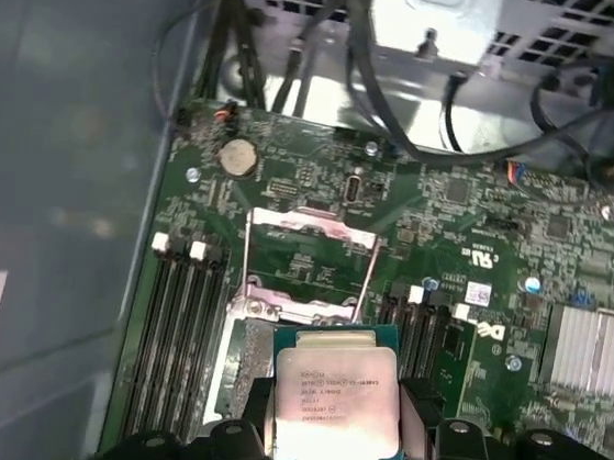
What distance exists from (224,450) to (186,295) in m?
0.15

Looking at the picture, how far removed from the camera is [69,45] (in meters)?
0.14

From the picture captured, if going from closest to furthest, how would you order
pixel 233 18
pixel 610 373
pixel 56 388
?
pixel 56 388 → pixel 610 373 → pixel 233 18

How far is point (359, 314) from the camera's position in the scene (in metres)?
0.24

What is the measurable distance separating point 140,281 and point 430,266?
0.16 m

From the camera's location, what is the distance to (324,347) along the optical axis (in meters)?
0.16

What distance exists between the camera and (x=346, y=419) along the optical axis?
151mm

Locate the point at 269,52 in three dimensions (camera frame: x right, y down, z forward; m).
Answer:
(-0.023, -0.108, 0.265)

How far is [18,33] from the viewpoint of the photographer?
0.12 metres

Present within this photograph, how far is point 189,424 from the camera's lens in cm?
23.7

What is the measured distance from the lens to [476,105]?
0.26 m

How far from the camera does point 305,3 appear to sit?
9.52 inches

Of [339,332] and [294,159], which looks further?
[294,159]

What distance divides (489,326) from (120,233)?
7.84 inches

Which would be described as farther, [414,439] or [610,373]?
[610,373]

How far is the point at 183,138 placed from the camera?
0.809 ft

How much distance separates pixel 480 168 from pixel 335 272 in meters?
0.10

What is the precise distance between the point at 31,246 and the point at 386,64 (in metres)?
0.21

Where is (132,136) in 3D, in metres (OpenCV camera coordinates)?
(-0.082, -0.044, 0.206)

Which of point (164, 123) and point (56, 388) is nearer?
point (56, 388)

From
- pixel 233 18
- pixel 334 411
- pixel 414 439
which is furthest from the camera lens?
pixel 233 18

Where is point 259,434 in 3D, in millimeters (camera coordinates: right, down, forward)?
(-12, 54, 115)

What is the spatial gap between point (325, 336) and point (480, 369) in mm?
121
